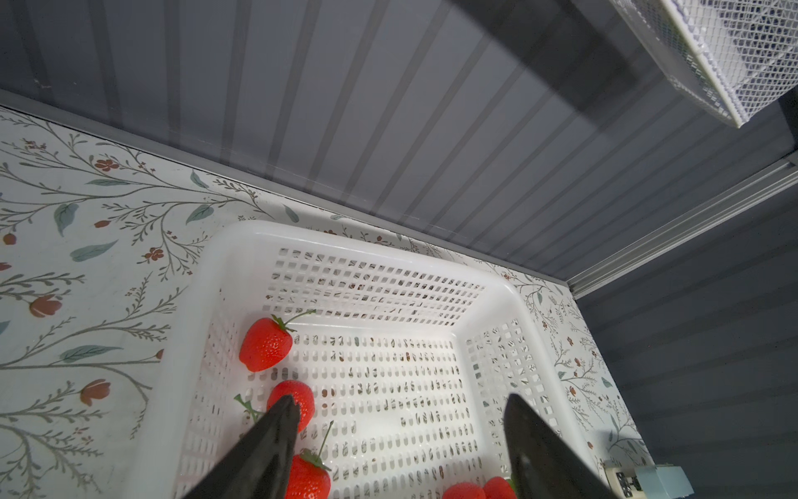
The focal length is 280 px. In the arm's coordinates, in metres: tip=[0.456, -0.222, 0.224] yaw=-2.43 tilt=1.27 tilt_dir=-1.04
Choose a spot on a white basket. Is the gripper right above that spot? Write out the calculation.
White basket: pixel (414, 352)
Spot straight below the gripper: (271, 476)
Gap right in the picture ≈ 0.138 m
Gap up in the picture ≈ 0.124 m
Picture right, in the arm's axes = (cos(yaw), sin(yaw)) = (cos(-2.43), sin(-2.43)) = (-0.757, -0.653)
Picture up, in the arm's axes = (-sin(yaw), cos(yaw)) = (0.653, -0.757)
Move = gap right × picture right + gap up × picture up = 0.138 × (-0.757, -0.653) + 0.124 × (0.653, -0.757) = (-0.023, -0.184) m
Target = tip + move = (0.456, -0.222) + (-0.023, -0.184) = (0.433, -0.406) m
Distance to move = √((-0.023)² + (-0.184)²) = 0.185 m
Lined up (within 0.02 m)? 0.185 ≥ 0.02, so no
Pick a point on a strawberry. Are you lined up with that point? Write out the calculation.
Strawberry: pixel (267, 344)
Spot straight below the gripper: (271, 476)
Gap right in the picture ≈ -0.035 m
Gap up in the picture ≈ 0.082 m
Picture right, in the arm's axes = (cos(yaw), sin(yaw)) = (cos(-2.43), sin(-2.43)) = (-0.757, -0.653)
Picture up, in the arm's axes = (-sin(yaw), cos(yaw)) = (0.653, -0.757)
Move = gap right × picture right + gap up × picture up = -0.035 × (-0.757, -0.653) + 0.082 × (0.653, -0.757) = (0.080, -0.039) m
Target = tip + move = (0.456, -0.222) + (0.080, -0.039) = (0.536, -0.261) m
Distance to move = √(0.080² + (-0.039)²) = 0.089 m
Lined up (within 0.02 m)? 0.089 ≥ 0.02, so no
